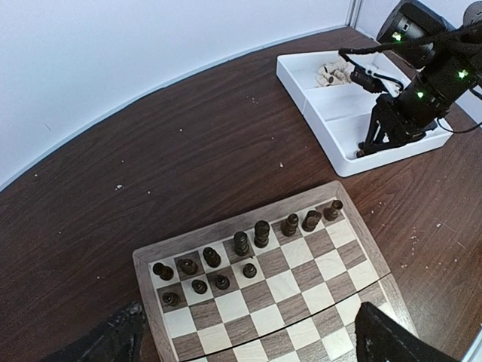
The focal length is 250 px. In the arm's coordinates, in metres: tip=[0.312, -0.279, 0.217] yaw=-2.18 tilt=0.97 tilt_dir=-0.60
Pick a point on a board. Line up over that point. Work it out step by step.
Board: pixel (317, 273)
Spot straight below the gripper: (252, 324)
Offset right in the image: about 0.074 m
Offset up in the image: about 0.056 m
Image right, in the arm's axes = (cos(yaw), sin(yaw)) = (cos(-2.18), sin(-2.18)) = (-0.572, -0.820)
Image up, in the arm's axes = (-sin(yaw), cos(yaw)) = (0.820, -0.572)
Move = offset right * image right + offset up * image up = 0.074 * (-0.572, -0.820) + 0.056 * (0.820, -0.572) = (0.004, -0.093) m
New position = tip + move = (0.312, -0.279) + (0.004, -0.093) = (0.316, -0.372) m
Length of the move = sqrt(0.004^2 + (-0.093)^2) = 0.093 m
Lined up already (within 0.02 m)? 0.093 >= 0.02, so no
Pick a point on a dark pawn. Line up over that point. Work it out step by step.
Dark pawn: pixel (161, 271)
Spot straight below the gripper: (252, 324)
Offset right in the image: about -0.097 m
Offset up in the image: about 0.051 m
Image right, in the arm's axes = (cos(yaw), sin(yaw)) = (cos(-2.18), sin(-2.18)) = (-0.572, -0.820)
Image up, in the arm's axes = (-sin(yaw), cos(yaw)) = (0.820, -0.572)
Move = offset right * image right + offset up * image up = -0.097 * (-0.572, -0.820) + 0.051 * (0.820, -0.572) = (0.097, 0.050) m
New position = tip + move = (0.312, -0.279) + (0.097, 0.050) = (0.409, -0.229) m
Length of the move = sqrt(0.097^2 + 0.050^2) = 0.109 m
Lined up already (within 0.02 m)? 0.109 >= 0.02, so no
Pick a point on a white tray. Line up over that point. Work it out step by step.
White tray: pixel (337, 111)
Spot straight below the gripper: (252, 324)
Offset right in the image: about 0.153 m
Offset up in the image: about 0.340 m
Image right, in the arm's axes = (cos(yaw), sin(yaw)) = (cos(-2.18), sin(-2.18)) = (-0.572, -0.820)
Image up, in the arm's axes = (-sin(yaw), cos(yaw)) = (0.820, -0.572)
Move = offset right * image right + offset up * image up = 0.153 * (-0.572, -0.820) + 0.340 * (0.820, -0.572) = (0.191, -0.320) m
New position = tip + move = (0.312, -0.279) + (0.191, -0.320) = (0.503, -0.599) m
Length of the move = sqrt(0.191^2 + (-0.320)^2) = 0.373 m
Lined up already (within 0.02 m)? 0.373 >= 0.02, so no
